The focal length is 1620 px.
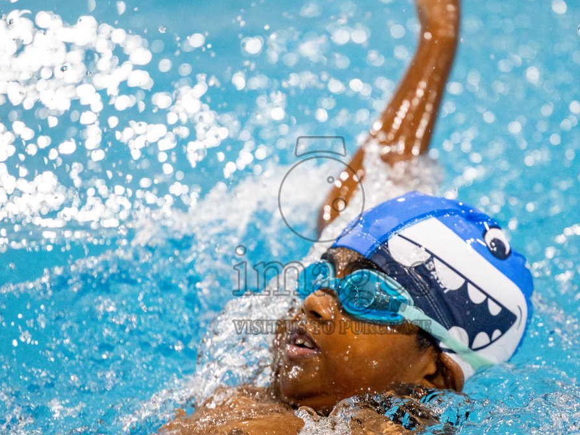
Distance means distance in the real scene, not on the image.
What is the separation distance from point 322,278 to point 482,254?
18.6 inches

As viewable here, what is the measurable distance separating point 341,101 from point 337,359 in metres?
4.32

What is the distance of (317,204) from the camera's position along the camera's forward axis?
22.8 feet

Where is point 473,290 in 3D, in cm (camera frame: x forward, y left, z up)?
(461, -52, -21)

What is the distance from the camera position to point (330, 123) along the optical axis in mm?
8402

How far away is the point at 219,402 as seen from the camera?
506 centimetres

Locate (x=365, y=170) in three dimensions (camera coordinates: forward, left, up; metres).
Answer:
(6.38, -0.30, 0.19)

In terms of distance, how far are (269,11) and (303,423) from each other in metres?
5.05

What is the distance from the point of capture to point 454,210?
484 centimetres

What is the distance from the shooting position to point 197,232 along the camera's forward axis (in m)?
7.10

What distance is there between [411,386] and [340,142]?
11.7ft

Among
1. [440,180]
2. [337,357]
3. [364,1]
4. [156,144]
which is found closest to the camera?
[337,357]

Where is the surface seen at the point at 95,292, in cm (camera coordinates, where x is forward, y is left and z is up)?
(663, 79, -30)

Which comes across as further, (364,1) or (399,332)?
(364,1)

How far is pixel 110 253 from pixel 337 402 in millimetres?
2513

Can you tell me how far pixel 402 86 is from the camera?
6618 millimetres

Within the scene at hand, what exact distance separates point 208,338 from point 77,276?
0.87m

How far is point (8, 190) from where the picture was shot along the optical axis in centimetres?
705

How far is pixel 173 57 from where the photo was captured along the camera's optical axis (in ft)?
28.1

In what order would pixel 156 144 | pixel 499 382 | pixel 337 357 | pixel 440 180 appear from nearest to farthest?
pixel 337 357 < pixel 499 382 < pixel 440 180 < pixel 156 144

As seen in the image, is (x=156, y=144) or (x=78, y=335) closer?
(x=78, y=335)

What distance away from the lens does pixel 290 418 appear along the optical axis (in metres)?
4.52
